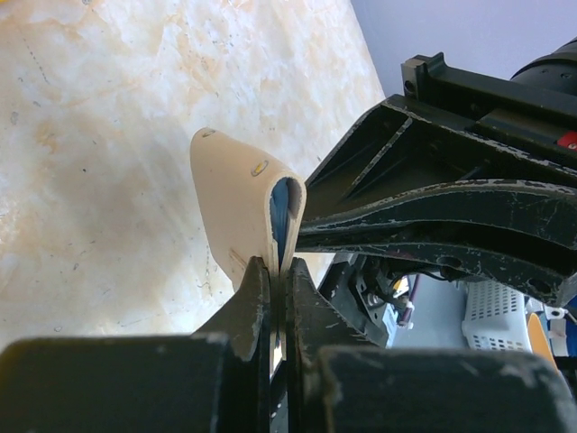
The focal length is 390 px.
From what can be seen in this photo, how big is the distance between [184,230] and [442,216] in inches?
5.99

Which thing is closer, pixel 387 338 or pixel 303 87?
pixel 303 87

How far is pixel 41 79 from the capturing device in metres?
0.181

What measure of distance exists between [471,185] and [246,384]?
11.7cm

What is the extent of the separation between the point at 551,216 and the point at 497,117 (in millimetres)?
43

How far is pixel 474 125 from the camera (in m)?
0.148

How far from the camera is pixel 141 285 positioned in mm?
207

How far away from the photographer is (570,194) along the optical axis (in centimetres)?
11.7

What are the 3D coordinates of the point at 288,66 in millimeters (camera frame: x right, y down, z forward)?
(-1, -147, 381)

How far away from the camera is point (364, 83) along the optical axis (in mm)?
556

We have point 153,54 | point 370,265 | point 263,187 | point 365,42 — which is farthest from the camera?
point 365,42

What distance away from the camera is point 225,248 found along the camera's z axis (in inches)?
6.24

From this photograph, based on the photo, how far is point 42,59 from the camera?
0.184m

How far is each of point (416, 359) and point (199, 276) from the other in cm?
22.2

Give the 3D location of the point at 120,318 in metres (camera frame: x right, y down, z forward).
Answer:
(-0.085, 0.052, 0.194)

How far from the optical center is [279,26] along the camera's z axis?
0.381 meters

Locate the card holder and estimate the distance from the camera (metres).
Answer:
(239, 199), 0.134 metres

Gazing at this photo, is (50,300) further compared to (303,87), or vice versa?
(303,87)
